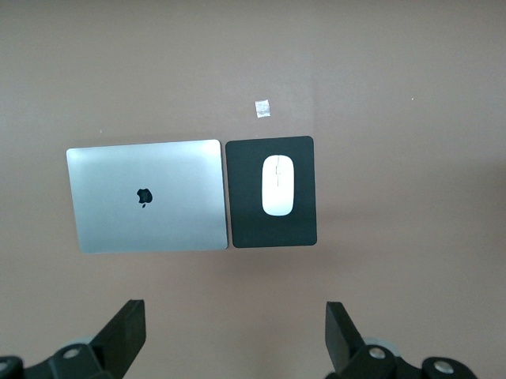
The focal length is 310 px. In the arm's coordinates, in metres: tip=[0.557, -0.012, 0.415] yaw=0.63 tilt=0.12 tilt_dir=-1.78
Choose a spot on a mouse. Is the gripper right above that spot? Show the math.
Mouse: pixel (277, 184)
Where the gripper would land: (270, 188)
Gap right in the picture ≈ 0.014 m
Gap up in the picture ≈ 0.009 m
Picture right, in the arm's axes = (cos(yaw), sin(yaw)) = (cos(0.63), sin(0.63)) = (0.808, 0.589)
Picture up, in the arm's axes = (-sin(yaw), cos(yaw)) = (-0.589, 0.808)
Move = gap right × picture right + gap up × picture up = 0.014 × (0.808, 0.589) + 0.009 × (-0.589, 0.808) = (0.006, 0.016) m
Goal = tip + move = (0.557, -0.012) + (0.006, 0.016) = (0.563, 0.004) m
Length of the move = √(0.006² + 0.016²) = 0.017 m
Lined up (within 0.02 m)? 0.017 < 0.02, so yes
